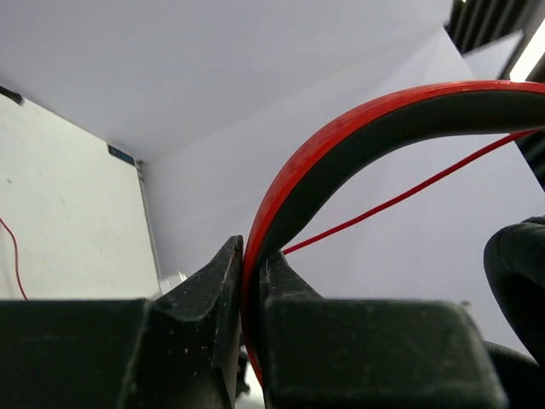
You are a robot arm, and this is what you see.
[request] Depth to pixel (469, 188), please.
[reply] 0.758 metres.
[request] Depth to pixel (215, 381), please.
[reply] 0.069 metres.
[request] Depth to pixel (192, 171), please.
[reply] 1.037 metres.
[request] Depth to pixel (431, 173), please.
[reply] 0.801 metres.
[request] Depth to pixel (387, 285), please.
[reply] 0.774 metres.
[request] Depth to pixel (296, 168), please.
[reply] 0.104 metres.
